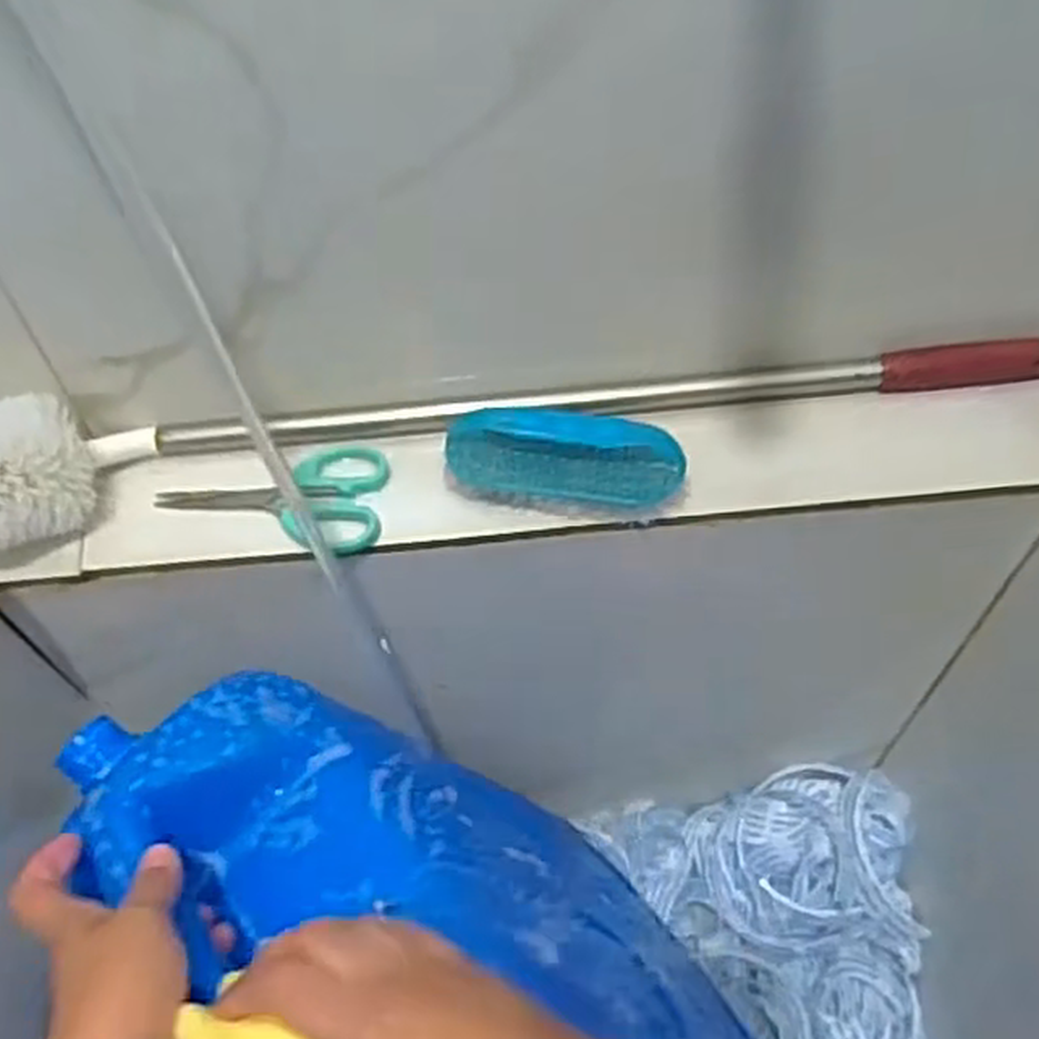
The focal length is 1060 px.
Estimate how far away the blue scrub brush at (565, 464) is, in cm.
54.4
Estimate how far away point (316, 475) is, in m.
0.548
